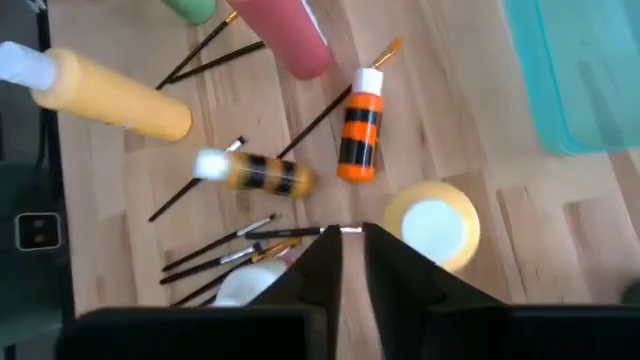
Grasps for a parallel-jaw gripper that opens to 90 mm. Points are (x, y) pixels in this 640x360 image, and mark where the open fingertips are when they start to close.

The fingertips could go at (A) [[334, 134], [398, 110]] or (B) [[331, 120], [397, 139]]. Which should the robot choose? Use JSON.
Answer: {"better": "B", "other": "blocked"}

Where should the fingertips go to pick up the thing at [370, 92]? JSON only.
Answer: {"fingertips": [[337, 126], [392, 132]]}

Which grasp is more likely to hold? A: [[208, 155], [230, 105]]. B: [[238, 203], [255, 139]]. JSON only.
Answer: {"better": "B", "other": "slips"}

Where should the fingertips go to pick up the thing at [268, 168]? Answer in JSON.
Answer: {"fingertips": [[251, 202], [261, 144]]}

